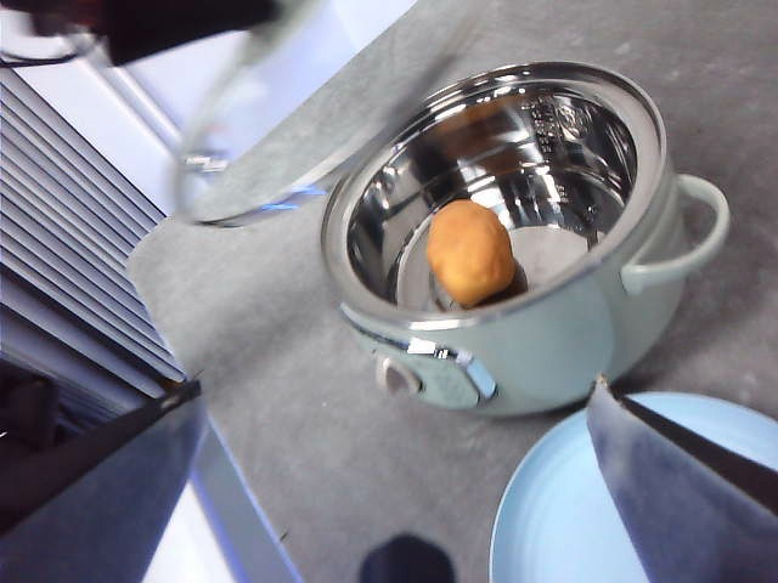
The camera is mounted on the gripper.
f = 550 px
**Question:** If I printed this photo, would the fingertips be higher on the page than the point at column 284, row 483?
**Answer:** Yes.

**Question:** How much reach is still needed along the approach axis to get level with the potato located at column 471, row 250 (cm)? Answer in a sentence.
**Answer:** The potato located at column 471, row 250 is 24.7 cm ahead.

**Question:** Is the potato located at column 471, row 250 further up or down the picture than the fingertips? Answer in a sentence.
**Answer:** In the picture, the potato located at column 471, row 250 appears further up.

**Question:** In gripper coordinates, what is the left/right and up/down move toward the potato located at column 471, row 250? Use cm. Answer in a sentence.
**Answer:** The in-plane displacement from the gripper axis to the potato located at column 471, row 250 amounts to 5.1 cm right and 3.9 cm down.

